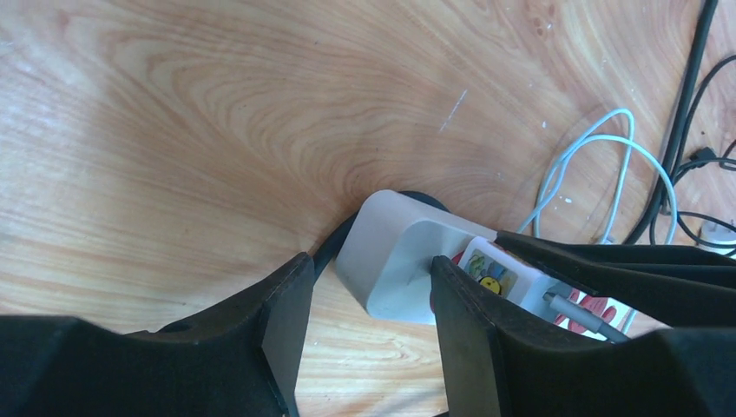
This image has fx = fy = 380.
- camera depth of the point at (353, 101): 146 millimeters
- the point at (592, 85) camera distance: 222 millimeters
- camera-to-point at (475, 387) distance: 82 millimeters
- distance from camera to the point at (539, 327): 77 millimeters
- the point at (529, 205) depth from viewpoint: 233 millimeters
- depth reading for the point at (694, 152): 339 millimeters
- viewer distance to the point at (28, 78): 96 millimeters
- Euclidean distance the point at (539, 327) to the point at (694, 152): 377 millimeters
